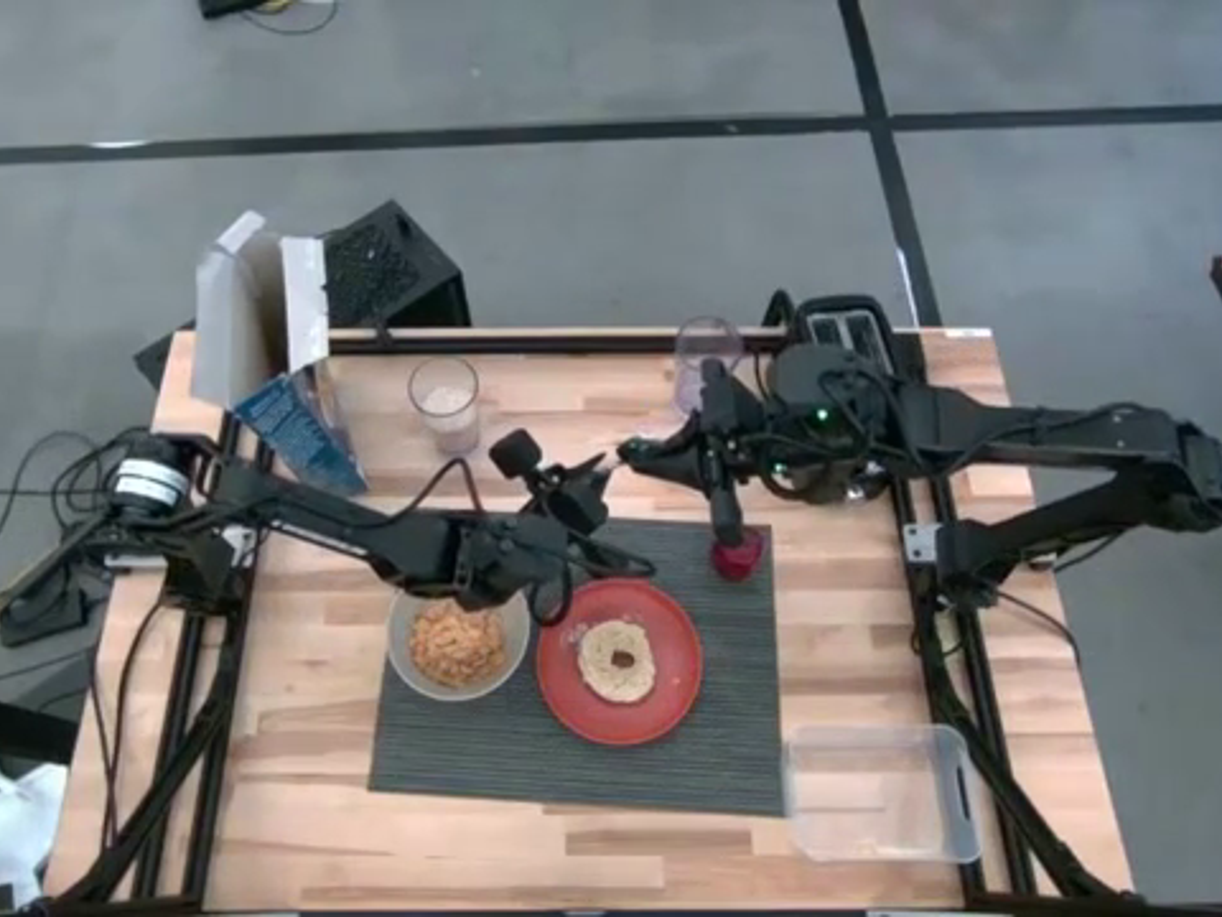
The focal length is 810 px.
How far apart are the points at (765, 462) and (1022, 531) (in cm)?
33.2
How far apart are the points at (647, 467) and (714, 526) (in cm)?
10.3
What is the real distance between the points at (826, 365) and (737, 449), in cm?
9.8
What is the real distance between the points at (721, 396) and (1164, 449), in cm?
35.0
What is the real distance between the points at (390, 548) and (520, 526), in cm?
12.3
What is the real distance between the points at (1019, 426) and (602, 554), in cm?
39.7
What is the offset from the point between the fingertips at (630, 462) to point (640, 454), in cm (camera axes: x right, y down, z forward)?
0.9, -0.7, -0.5
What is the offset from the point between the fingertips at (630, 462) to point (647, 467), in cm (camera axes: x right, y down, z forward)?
1.5, 0.5, -1.8
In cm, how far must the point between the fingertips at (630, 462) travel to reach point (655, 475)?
2.8
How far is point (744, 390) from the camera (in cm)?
70.3
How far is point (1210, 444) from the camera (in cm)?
69.0
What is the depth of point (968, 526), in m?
0.899
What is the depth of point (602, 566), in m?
0.840
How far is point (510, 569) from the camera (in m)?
0.704
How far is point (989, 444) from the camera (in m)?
0.666
